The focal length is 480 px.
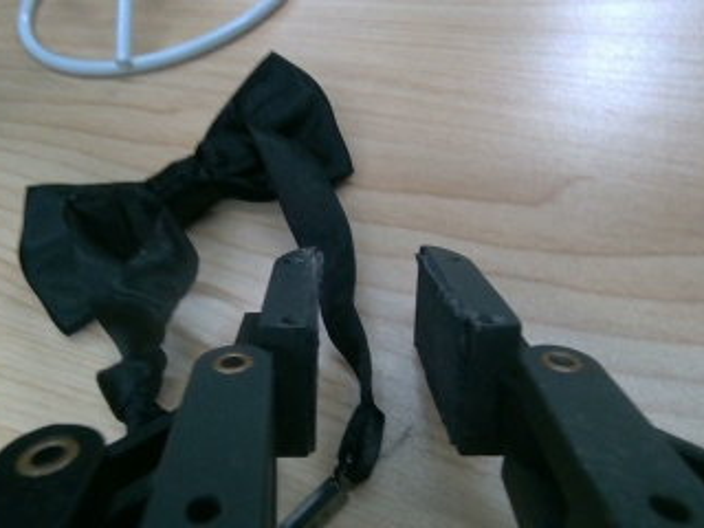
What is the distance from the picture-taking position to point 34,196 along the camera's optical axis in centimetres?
13.6

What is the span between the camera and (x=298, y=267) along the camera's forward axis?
0.088 metres

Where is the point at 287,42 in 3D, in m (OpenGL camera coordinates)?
(-0.025, 0.085, -0.181)

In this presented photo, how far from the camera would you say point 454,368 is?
0.252ft

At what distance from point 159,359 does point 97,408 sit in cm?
3.9

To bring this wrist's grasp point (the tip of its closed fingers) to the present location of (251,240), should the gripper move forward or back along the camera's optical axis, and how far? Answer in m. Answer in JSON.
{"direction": "forward", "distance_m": 0.024}

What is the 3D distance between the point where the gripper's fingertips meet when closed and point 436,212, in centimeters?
3.6

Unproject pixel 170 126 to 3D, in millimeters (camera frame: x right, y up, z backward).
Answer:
(-64, 49, -166)

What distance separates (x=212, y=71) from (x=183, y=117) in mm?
25

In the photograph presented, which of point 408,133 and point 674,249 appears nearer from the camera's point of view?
point 674,249

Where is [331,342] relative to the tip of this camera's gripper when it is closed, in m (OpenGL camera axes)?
(-0.009, -0.012, 0.000)

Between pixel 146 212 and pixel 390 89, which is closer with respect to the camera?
pixel 146 212

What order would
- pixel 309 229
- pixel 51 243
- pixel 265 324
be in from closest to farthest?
pixel 265 324 < pixel 309 229 < pixel 51 243

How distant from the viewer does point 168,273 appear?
0.108 m

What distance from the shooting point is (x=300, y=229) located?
0.106 m

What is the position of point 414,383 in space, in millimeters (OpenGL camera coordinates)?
(14, -28, -112)

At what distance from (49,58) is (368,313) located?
0.176 meters

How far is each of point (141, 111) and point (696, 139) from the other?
178 millimetres

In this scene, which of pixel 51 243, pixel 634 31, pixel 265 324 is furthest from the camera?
pixel 634 31

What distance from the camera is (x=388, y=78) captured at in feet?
0.538

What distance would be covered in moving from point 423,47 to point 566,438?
15.0cm

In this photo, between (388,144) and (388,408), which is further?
(388,144)

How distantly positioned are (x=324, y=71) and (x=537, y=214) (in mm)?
90

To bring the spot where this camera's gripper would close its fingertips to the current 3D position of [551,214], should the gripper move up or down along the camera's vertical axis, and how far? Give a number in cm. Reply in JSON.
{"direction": "up", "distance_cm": 2.0}

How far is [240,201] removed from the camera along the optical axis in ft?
0.475

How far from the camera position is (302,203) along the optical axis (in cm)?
10.6

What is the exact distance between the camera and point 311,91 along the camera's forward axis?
0.458ft
